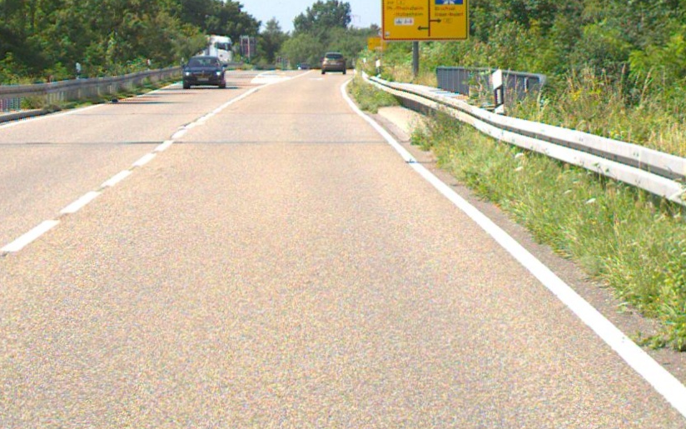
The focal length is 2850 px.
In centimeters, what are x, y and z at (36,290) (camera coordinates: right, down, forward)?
(-191, 47, 1777)

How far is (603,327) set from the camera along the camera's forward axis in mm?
15255

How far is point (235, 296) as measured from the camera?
17149 mm

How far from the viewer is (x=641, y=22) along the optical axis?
73.9 metres

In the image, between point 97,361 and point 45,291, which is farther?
point 45,291

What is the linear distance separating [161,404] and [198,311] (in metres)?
4.19

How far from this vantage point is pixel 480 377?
521 inches

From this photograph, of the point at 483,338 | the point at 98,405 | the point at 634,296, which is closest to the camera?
the point at 98,405

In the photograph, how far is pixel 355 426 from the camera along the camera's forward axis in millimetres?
11432

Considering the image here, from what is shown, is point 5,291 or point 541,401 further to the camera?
point 5,291

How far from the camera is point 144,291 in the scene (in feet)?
58.1

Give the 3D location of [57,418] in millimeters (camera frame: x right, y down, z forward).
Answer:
(-1164, 825, 11664)

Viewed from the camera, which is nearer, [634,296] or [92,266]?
[634,296]

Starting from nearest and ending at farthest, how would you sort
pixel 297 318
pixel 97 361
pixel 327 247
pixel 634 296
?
pixel 97 361 < pixel 297 318 < pixel 634 296 < pixel 327 247

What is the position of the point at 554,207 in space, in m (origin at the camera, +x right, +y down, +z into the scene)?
(1.77, -0.06, 23.86)

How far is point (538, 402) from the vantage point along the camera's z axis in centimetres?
1220

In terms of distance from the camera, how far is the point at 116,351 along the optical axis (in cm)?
1425

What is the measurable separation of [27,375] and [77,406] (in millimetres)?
1107

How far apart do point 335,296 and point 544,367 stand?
145 inches

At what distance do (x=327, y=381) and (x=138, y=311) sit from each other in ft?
11.7

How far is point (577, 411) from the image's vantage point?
12008 mm

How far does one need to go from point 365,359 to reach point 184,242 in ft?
28.4

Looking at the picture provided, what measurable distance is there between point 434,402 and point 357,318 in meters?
3.67
